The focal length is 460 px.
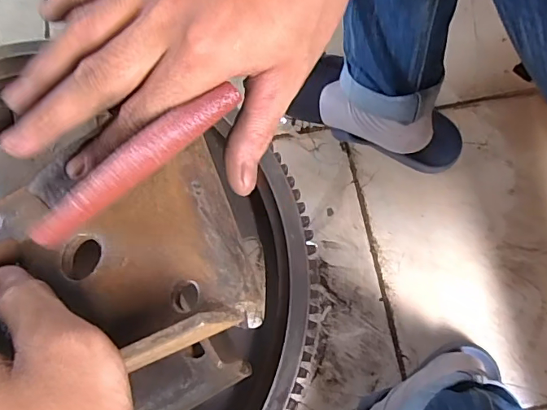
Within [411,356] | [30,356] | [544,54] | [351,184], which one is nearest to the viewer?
[30,356]

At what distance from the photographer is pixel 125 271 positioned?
201 millimetres

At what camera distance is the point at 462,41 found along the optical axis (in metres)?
0.677

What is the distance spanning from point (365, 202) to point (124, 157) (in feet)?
1.582

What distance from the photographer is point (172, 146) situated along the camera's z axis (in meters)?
0.191

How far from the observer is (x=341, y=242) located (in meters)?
0.609

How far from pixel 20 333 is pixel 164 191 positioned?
79 millimetres

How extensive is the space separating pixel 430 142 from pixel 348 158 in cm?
11.3

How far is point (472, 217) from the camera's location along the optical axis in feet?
2.011

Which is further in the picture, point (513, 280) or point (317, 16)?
point (513, 280)

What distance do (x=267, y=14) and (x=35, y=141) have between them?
0.363 feet

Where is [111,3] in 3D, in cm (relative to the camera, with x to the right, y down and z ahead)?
(-6.8, -8.5, 19.2)

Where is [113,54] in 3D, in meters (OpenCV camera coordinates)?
(-0.065, -0.061, 0.185)

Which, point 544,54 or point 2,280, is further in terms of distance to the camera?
point 544,54

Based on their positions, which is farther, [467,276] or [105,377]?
[467,276]

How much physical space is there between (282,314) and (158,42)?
0.156m

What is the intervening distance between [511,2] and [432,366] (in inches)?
14.46

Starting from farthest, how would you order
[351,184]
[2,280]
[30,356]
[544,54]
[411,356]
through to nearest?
1. [351,184]
2. [411,356]
3. [544,54]
4. [2,280]
5. [30,356]

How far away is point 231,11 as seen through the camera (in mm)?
179

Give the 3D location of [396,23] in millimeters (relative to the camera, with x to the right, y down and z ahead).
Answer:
(116, -172, 432)

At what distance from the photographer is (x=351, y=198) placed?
62.5 cm

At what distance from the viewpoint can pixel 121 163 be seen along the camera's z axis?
181 mm

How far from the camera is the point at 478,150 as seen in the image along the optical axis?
2.087 feet
